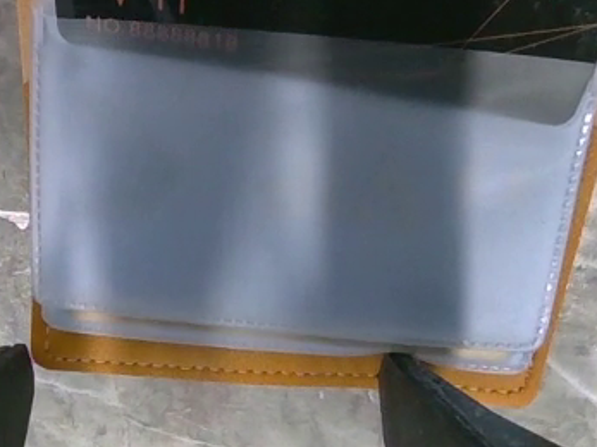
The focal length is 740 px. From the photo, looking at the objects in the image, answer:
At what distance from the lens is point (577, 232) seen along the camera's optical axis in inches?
5.63

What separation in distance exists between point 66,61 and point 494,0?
0.220 feet

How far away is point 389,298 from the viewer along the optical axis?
0.133 meters

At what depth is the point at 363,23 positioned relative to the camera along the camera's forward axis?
0.117 metres

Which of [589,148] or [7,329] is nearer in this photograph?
[589,148]

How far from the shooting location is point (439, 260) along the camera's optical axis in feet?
0.430

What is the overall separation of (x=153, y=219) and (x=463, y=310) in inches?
2.24

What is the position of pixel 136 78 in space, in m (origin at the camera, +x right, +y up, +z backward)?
(-0.027, 0.024, -0.122)

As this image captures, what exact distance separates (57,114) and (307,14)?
0.146 feet

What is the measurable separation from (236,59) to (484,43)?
0.125 ft

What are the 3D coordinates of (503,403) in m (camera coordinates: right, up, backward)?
(0.041, -0.036, -0.150)

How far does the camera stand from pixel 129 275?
5.18 inches

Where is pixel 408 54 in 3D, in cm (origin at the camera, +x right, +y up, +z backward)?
(1.7, 2.6, -11.9)

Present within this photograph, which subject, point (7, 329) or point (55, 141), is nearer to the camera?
point (55, 141)

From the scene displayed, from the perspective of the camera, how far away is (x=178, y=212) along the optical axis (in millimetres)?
128

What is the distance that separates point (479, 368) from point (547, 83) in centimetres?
5.3

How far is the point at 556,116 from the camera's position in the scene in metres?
0.123

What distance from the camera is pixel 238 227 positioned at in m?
0.129

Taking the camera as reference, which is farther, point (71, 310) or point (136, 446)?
point (136, 446)

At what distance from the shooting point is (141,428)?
16.5 centimetres

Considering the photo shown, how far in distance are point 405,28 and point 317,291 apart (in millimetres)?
46
